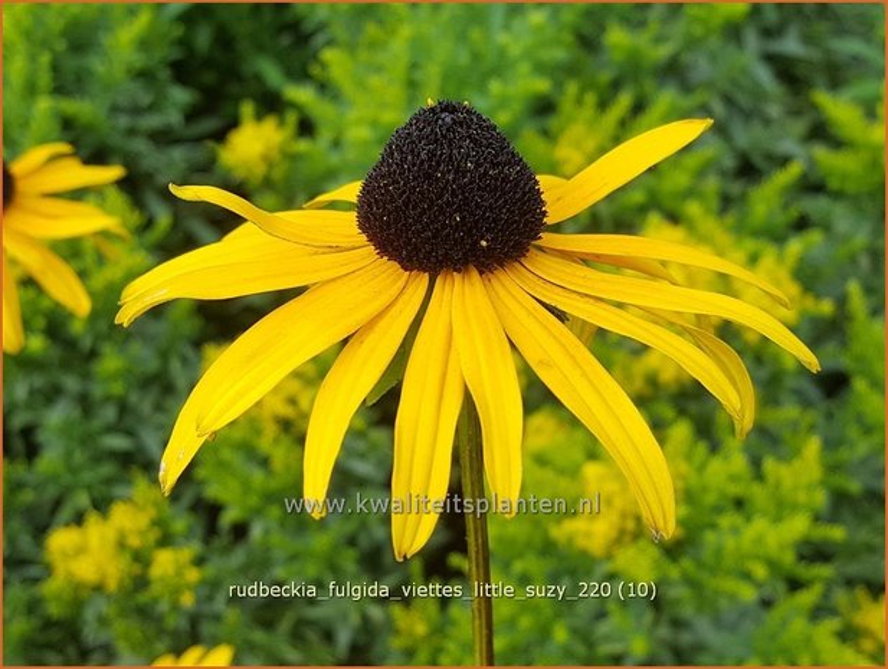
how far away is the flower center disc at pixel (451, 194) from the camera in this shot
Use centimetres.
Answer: ~14.8 cm.
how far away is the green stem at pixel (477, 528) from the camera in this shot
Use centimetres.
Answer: ~13.8 cm.
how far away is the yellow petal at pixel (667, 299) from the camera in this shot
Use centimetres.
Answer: ~14.6 cm.
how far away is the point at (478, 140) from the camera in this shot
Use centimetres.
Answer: ~15.0 cm.
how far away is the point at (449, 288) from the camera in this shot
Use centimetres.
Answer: ~14.8 cm.
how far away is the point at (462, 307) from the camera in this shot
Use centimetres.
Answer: ~14.5 cm.
